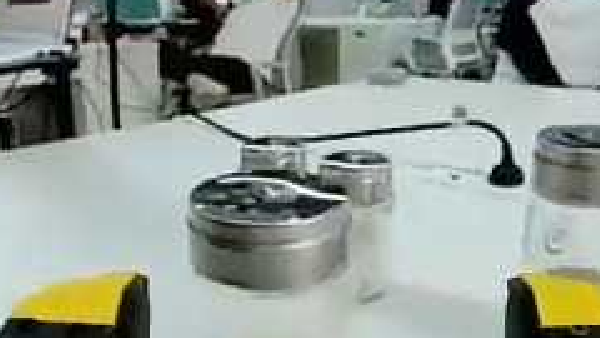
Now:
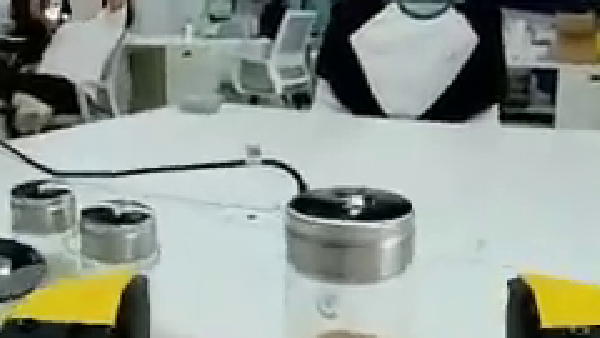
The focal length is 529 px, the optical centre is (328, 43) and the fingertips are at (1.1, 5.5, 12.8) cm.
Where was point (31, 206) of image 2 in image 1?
[265, 153]
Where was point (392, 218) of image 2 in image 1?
out of view
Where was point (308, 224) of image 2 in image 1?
[557, 150]
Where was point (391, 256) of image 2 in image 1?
out of view
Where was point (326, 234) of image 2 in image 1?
[572, 158]
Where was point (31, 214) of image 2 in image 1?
[264, 160]
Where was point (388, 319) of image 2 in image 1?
out of view
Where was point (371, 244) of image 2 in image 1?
out of view
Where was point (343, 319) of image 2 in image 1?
[568, 253]
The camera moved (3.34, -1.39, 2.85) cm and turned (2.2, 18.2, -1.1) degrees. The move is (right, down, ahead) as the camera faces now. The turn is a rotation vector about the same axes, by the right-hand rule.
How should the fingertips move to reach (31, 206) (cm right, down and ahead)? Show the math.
Match in image 1: (265, 153)
Lens distortion: too large to triangulate
Depth ≈ 27.2 cm
Right of the camera ≈ -17.9 cm
Down from the camera ≈ 9.8 cm
From the fingertips = (right, down, depth) − fingertips = (-17.9, 9.8, 27.2) − (1.1, 5.5, 12.8) = (-19.0, 4.3, 14.4) cm
If I closed now, would that point be between the fingertips? no
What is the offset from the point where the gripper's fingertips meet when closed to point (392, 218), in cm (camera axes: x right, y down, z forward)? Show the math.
Match in image 1: out of view, so can't triangulate
Depth ≈ 19.4 cm
Right of the camera ≈ 2.5 cm
Down from the camera ≈ 6.7 cm
From the fingertips = (right, down, depth) − fingertips = (2.5, 6.7, 19.4) − (1.1, 5.5, 12.8) = (1.4, 1.2, 6.6) cm
If I closed now, would that point be between the fingertips? no
